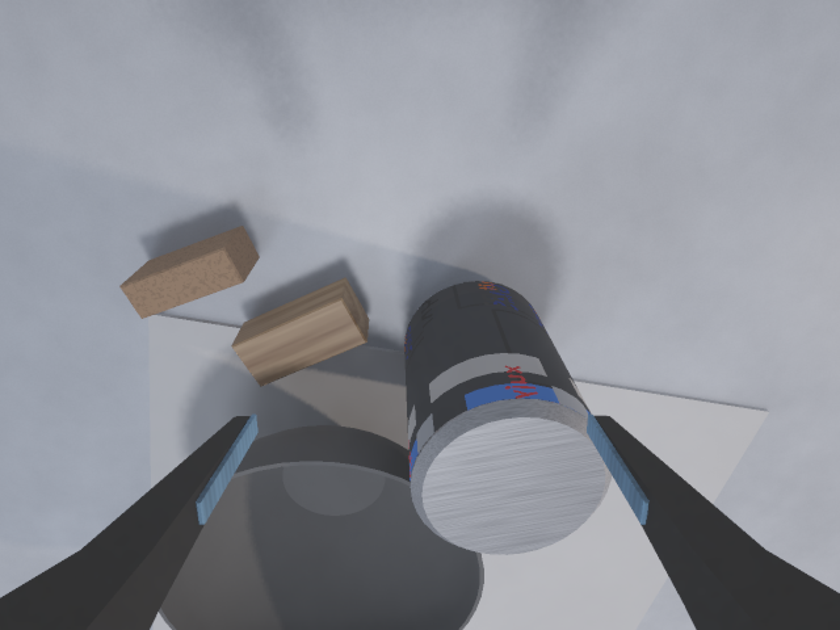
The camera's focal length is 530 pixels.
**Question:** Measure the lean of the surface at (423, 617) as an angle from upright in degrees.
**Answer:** approximately 16 deg

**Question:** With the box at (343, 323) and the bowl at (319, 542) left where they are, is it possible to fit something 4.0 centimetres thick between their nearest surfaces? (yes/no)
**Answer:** no

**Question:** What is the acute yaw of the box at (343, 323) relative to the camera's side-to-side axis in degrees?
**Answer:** approximately 24 deg

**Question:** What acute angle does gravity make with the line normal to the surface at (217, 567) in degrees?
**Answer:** approximately 58 deg

